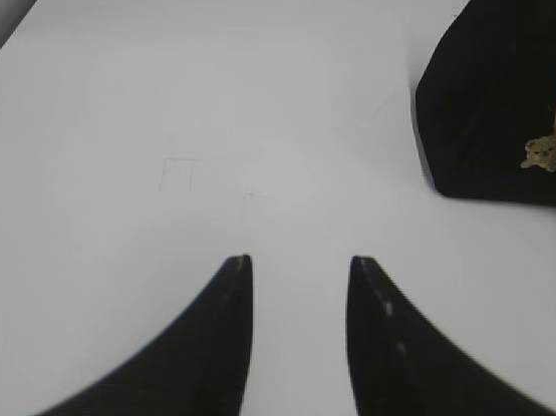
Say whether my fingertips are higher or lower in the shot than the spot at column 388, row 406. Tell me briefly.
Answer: The fingertips are higher in the shot.
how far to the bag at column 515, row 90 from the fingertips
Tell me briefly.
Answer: roughly 0.329 meters
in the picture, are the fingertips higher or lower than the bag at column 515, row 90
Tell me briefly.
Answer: In the picture, the fingertips appear lower than the bag at column 515, row 90.
